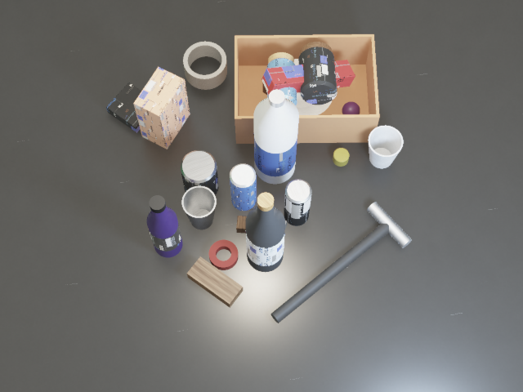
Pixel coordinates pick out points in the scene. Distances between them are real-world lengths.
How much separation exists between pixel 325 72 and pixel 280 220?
37.2 centimetres

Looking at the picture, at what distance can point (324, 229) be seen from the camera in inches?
78.56

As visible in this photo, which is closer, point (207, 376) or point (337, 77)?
point (207, 376)

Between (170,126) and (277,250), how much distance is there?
37.3 centimetres

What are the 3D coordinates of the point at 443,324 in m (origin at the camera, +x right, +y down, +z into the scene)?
(0.368, 0.260, 1.917)

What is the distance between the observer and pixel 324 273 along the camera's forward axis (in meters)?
1.932

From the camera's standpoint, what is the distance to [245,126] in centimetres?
199.4

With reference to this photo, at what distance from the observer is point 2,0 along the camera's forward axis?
221.5cm

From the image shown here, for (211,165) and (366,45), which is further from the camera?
(366,45)

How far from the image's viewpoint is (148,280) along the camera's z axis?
1.953m

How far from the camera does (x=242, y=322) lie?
6.294ft

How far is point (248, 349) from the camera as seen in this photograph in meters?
1.898

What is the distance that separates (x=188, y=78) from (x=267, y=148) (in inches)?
13.38

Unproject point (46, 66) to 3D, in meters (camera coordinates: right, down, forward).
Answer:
(-0.486, -0.293, 2.147)

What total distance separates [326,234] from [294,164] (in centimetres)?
16.4

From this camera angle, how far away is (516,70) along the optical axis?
2.142m
